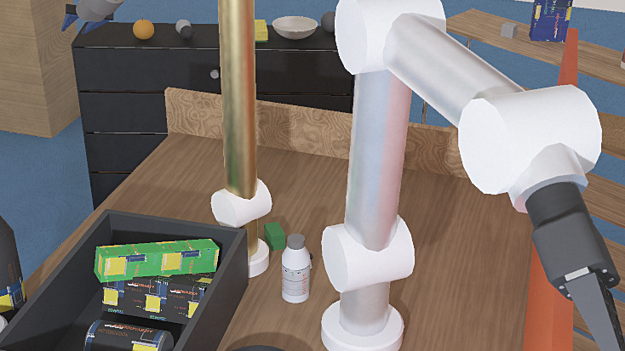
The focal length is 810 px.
Between the box seen at (157, 296) and the spot at pixel (126, 53), the distance is 1.34 m.
Between the bottle seen at (295, 269) and the can seen at (128, 346), the distance is 0.31 m.
Between the spot at pixel (412, 150) and the spot at pixel (140, 268), the distance is 0.73 m.
Between the spot at pixel (319, 116) and the spot at pixel (138, 142), the distance is 0.99 m.
Between the spot at pixel (382, 285) and the spot at pixel (341, 4), the distance is 0.45 m.
Of the spot at pixel (412, 150) and the bottle seen at (295, 269), the one in front from the camera's view is the bottle seen at (295, 269).
